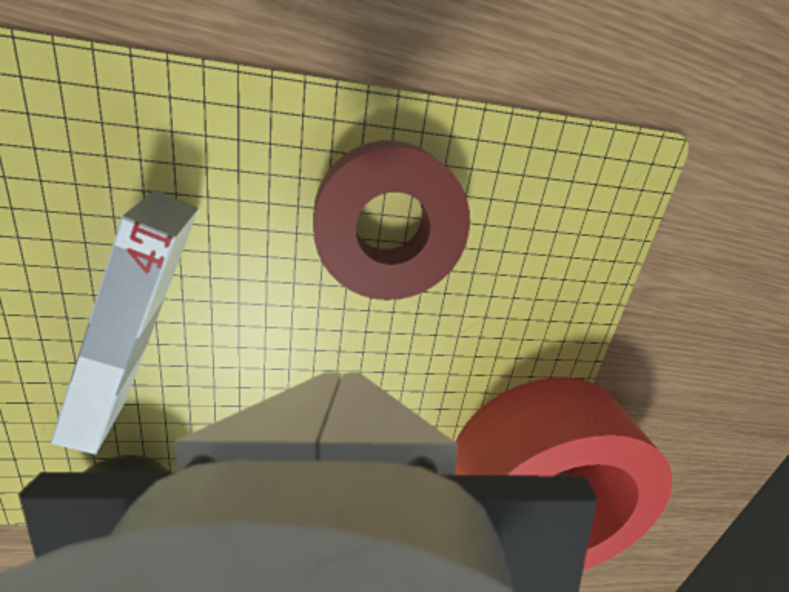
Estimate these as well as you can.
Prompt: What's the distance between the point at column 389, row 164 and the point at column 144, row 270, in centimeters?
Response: approximately 9.9 centimetres

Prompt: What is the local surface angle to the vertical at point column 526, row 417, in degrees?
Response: approximately 0 deg

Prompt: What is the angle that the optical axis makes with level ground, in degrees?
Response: approximately 61 deg

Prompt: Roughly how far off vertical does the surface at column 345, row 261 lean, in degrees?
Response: approximately 90 deg

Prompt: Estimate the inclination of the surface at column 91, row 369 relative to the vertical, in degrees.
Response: approximately 90 deg

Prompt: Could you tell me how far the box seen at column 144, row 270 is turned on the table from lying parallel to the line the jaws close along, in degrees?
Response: approximately 63 deg

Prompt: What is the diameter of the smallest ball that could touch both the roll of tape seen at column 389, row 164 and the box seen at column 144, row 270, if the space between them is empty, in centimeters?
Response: approximately 4.8 centimetres

